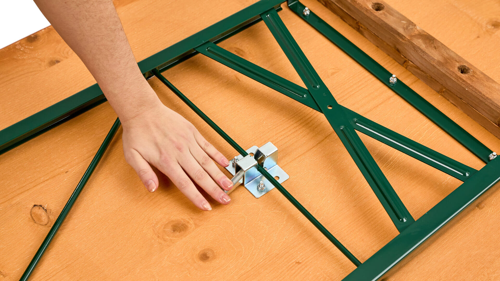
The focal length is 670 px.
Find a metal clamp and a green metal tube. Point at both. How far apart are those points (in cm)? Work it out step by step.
Metal clamp: pixel (251, 172), depth ≈ 87.1 cm
Green metal tube: pixel (353, 115), depth ≈ 92.1 cm
Offset in the image plane ≈ 15.9 cm
Depth offset = 92.1 - 87.1 = 5.0 cm
Distance = √(offset in the image plane² + depth offset²) = √(15.9² + 5.0²) = 16.7 cm
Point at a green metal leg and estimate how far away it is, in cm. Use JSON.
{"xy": [340, 122], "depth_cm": 91.4}
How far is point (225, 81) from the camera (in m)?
1.00
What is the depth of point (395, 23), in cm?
100.5
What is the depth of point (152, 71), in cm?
98.2
